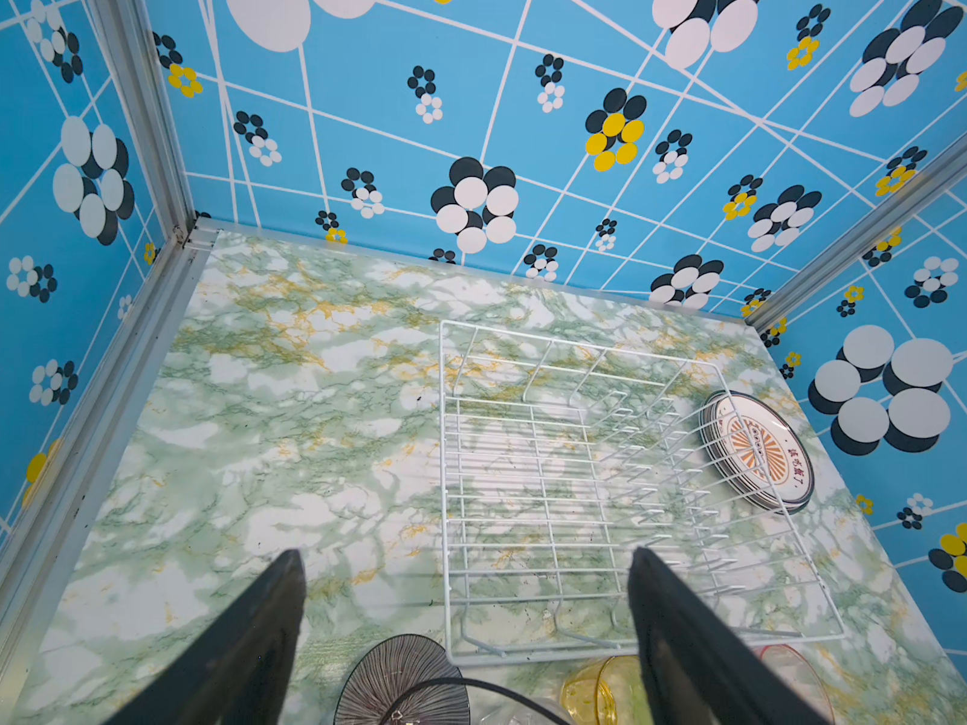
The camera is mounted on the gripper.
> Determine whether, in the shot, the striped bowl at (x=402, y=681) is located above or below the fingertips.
Below.
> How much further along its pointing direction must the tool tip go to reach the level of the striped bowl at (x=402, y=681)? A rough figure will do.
14 centimetres.
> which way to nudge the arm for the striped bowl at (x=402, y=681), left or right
Left.
